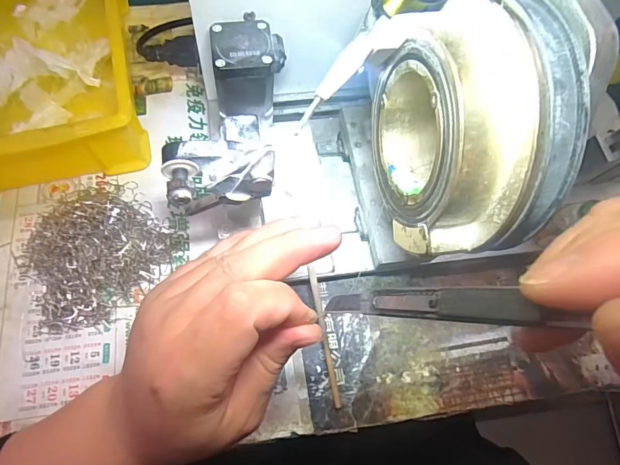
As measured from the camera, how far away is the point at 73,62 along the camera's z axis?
323 mm

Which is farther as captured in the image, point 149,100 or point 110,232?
point 149,100

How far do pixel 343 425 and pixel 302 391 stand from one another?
3.6cm

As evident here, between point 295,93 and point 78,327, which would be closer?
point 78,327

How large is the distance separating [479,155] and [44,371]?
1.018 feet

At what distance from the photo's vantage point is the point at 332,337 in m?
0.296

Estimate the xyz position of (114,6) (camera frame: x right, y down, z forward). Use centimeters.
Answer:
(-16.3, -18.8, 30.1)

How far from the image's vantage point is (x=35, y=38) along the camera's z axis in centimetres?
32.5

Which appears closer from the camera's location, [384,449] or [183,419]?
[183,419]

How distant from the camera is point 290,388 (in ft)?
0.933

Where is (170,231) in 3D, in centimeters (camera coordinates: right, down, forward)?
(-11.9, -0.1, 31.4)

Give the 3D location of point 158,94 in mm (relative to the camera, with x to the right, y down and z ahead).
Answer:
(-150, -136, 362)

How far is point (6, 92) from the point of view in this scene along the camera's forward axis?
12.38 inches

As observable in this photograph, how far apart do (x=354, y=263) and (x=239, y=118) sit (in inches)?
5.73

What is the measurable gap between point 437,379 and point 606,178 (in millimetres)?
221

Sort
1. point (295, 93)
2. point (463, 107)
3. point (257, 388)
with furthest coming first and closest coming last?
point (295, 93), point (257, 388), point (463, 107)

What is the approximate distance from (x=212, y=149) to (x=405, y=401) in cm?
22.6

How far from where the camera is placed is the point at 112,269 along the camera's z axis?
0.945 feet

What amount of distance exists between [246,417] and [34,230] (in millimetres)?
246

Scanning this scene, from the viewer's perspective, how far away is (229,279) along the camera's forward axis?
0.163m

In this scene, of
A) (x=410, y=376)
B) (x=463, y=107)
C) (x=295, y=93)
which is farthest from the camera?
(x=295, y=93)

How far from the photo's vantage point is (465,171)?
0.524ft

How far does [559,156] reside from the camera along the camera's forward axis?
153mm
